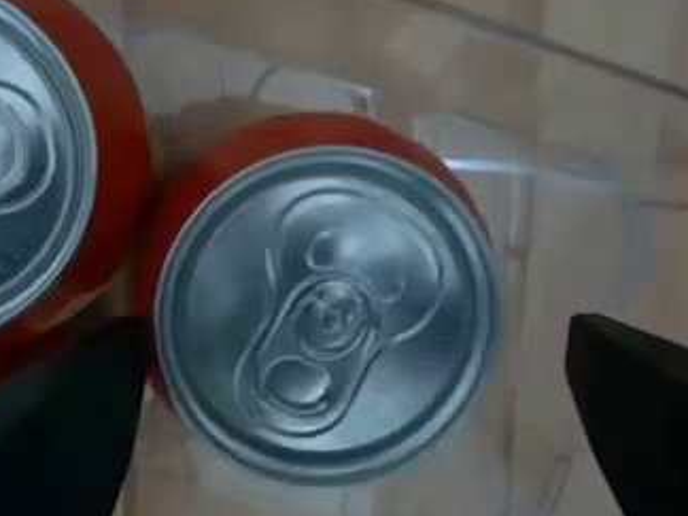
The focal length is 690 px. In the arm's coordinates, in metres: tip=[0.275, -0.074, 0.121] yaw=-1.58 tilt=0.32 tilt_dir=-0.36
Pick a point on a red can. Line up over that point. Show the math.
Red can: at (289, 134)
Where the gripper would land: (349, 347)
Gap right in the image ≈ -0.008 m
Gap up in the image ≈ 0.034 m
Image right, in the arm's axes = (cos(yaw), sin(yaw)) = (cos(-1.58), sin(-1.58)) = (-0.009, -1.000)
Image up, in the arm's axes = (-sin(yaw), cos(yaw)) = (1.000, -0.009)
Move = gap right * image right + gap up * image up = -0.008 * (-0.009, -1.000) + 0.034 * (1.000, -0.009) = (0.034, 0.008) m
Goal = tip + move = (0.275, -0.074) + (0.034, 0.008) = (0.309, -0.066) m
Length of the move = sqrt(0.034^2 + 0.008^2) = 0.035 m
Lined up to begin with (within 0.02 m)? 0.035 >= 0.02, so no
